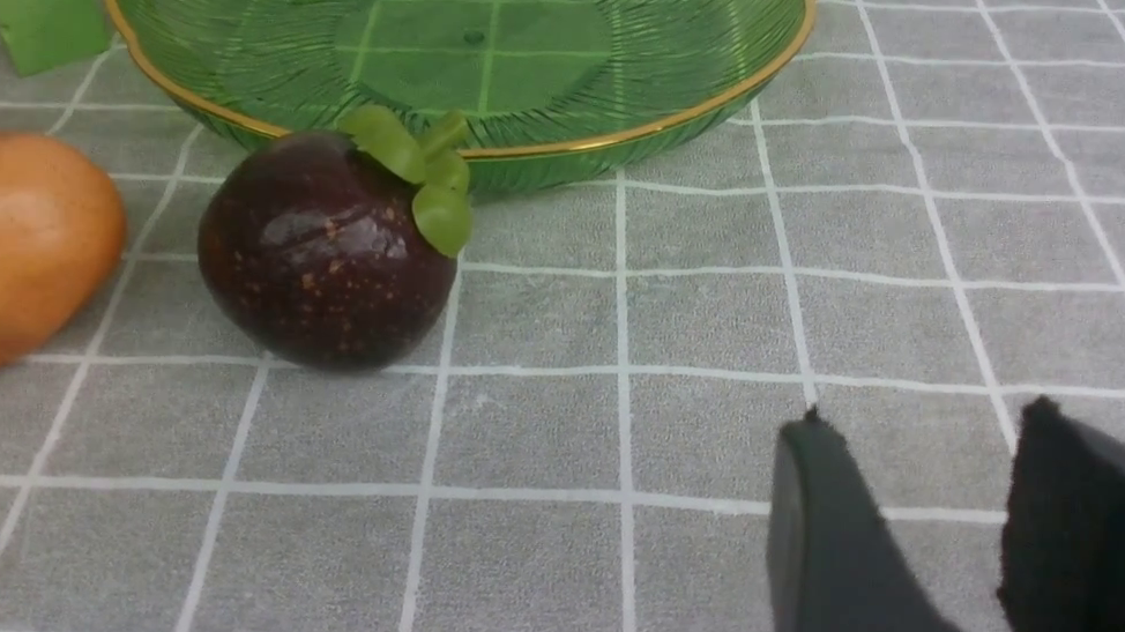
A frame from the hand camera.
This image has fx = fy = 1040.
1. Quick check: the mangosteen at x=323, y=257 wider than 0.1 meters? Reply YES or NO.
NO.
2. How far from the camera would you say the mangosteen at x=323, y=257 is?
247 millimeters.
